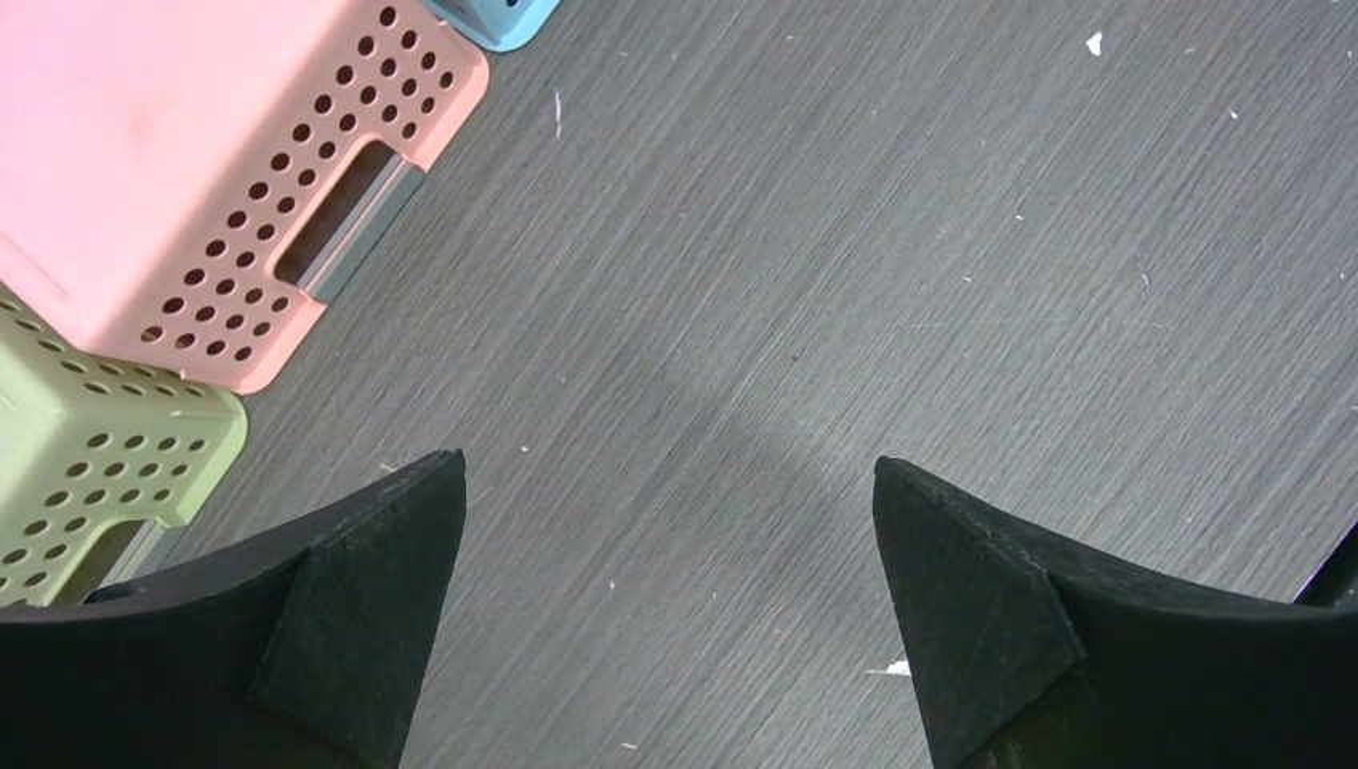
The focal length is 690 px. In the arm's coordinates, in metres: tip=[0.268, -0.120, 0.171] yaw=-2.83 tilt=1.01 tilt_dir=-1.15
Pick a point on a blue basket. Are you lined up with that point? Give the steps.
Blue basket: at (502, 32)
Spot straight below the gripper: (731, 476)
Offset right in the image ≈ -0.107 m
Offset up in the image ≈ 0.209 m
Image right, in the arm's axes = (cos(yaw), sin(yaw)) = (cos(-2.83), sin(-2.83)) = (-0.952, -0.307)
Image up, in the arm's axes = (-sin(yaw), cos(yaw)) = (0.307, -0.952)
Move = offset right × image right + offset up × image up = -0.107 × (-0.952, -0.307) + 0.209 × (0.307, -0.952) = (0.166, -0.166) m
Goal = tip + move = (0.268, -0.120) + (0.166, -0.166) = (0.434, -0.286) m
Distance to move = √(0.166² + (-0.166)²) = 0.235 m
Lined up (within 0.02 m)? 0.235 ≥ 0.02, so no
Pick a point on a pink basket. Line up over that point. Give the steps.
Pink basket: at (200, 116)
Spot straight below the gripper: (731, 476)
Offset right in the image ≈ -0.195 m
Offset up in the image ≈ 0.135 m
Image right, in the arm's axes = (cos(yaw), sin(yaw)) = (cos(-2.83), sin(-2.83)) = (-0.952, -0.307)
Image up, in the arm's axes = (-sin(yaw), cos(yaw)) = (0.307, -0.952)
Move = offset right × image right + offset up × image up = -0.195 × (-0.952, -0.307) + 0.135 × (0.307, -0.952) = (0.227, -0.069) m
Goal = tip + move = (0.268, -0.120) + (0.227, -0.069) = (0.495, -0.189) m
Distance to move = √(0.227² + (-0.069)²) = 0.237 m
Lined up before the move (within 0.02 m)? 0.237 ≥ 0.02, so no
